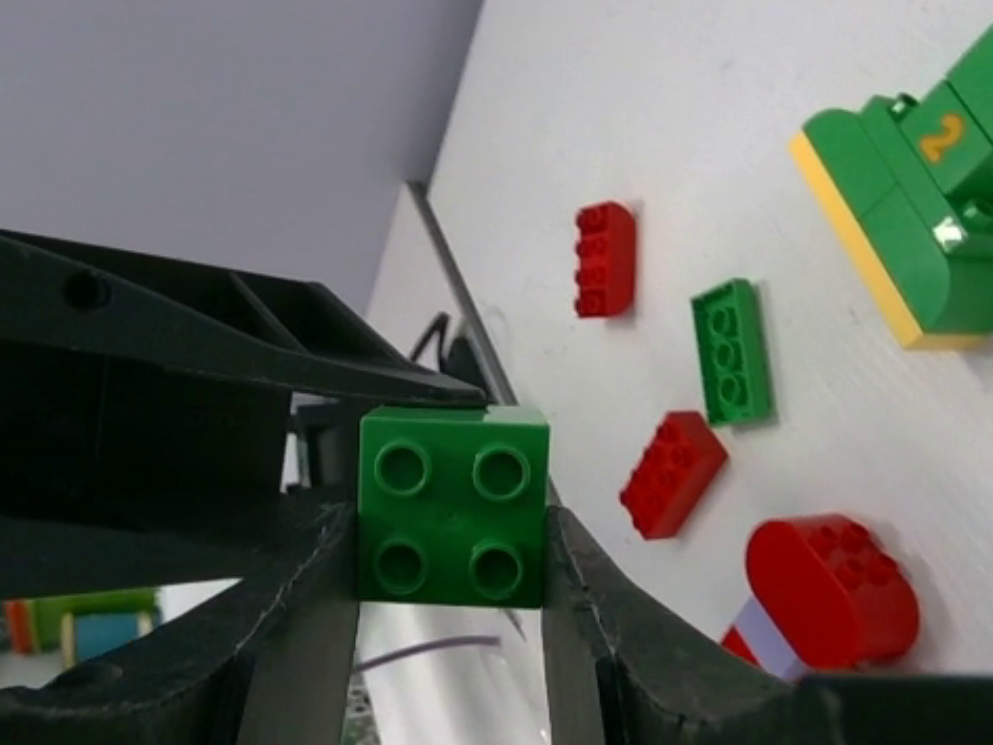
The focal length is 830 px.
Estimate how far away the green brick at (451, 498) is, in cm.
13.9
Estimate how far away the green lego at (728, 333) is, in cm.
38.2
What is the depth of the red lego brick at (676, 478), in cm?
40.4
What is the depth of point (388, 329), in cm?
83.5
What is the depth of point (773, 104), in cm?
35.8
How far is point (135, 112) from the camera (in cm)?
65.9
